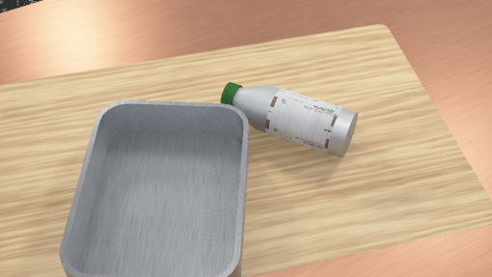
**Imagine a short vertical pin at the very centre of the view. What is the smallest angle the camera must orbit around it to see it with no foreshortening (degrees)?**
49

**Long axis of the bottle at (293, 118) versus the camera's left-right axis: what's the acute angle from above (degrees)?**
24

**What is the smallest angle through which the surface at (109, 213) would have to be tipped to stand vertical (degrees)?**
90

